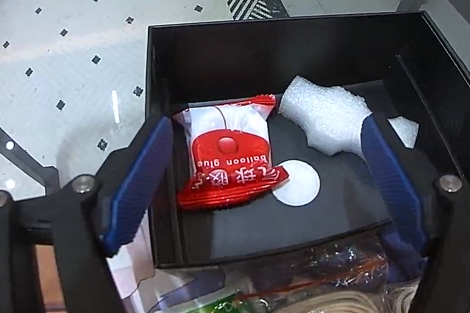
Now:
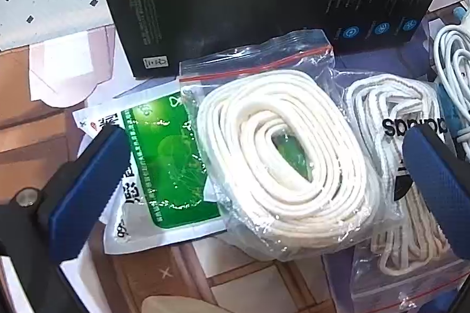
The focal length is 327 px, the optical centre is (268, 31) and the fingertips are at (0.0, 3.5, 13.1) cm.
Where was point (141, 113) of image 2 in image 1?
out of view
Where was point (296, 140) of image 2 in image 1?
out of view
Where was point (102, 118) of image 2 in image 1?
out of view
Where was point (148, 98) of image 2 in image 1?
[201, 303]
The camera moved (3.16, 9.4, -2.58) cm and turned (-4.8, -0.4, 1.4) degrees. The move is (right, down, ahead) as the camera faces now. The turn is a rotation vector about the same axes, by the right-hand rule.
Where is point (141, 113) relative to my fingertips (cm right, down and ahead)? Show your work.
Same point in image 1: out of view, so can't triangulate
Depth ≈ 14.7 cm
Right of the camera ≈ -6.1 cm
Down from the camera ≈ 4.0 cm
From the fingertips = (right, down, depth) − fingertips = (-6.1, 4.0, 14.7) − (0.0, 3.5, 13.1) = (-6.1, 0.5, 1.6) cm
Between the fingers? no
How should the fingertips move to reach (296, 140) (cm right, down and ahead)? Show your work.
Same point in image 1: out of view, so can't triangulate
Depth ≈ 12.3 cm
Right of the camera ≈ 1.1 cm
Down from the camera ≈ 4.3 cm
From the fingertips = (right, down, depth) − fingertips = (1.1, 4.3, 12.3) − (0.0, 3.5, 13.1) = (1.1, 0.8, -0.8) cm
Between the fingers? yes
